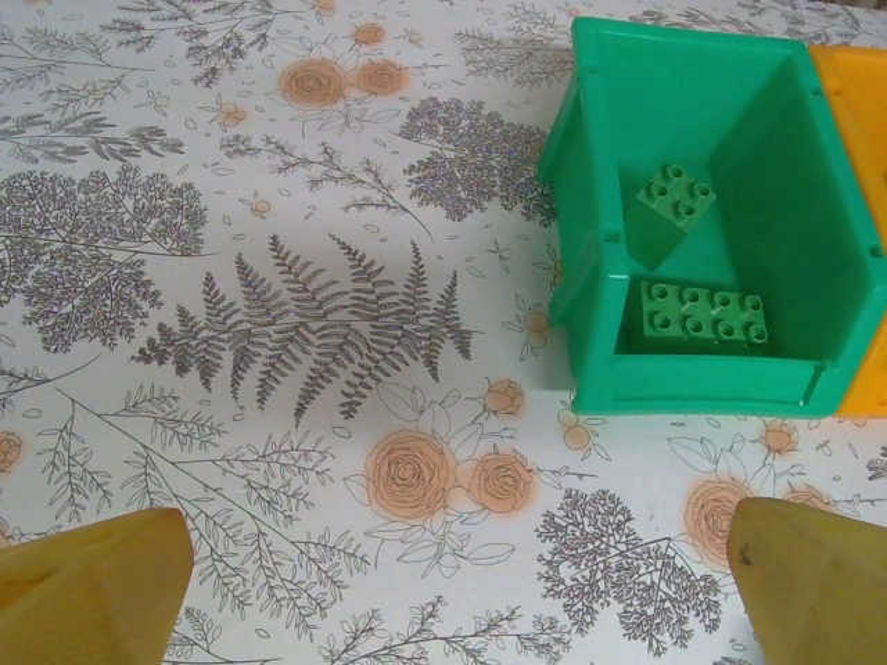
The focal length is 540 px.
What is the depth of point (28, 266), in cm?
26.0
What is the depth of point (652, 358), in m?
0.227
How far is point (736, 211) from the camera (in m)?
0.302
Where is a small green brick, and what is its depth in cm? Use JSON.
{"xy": [672, 201], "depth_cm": 26.5}
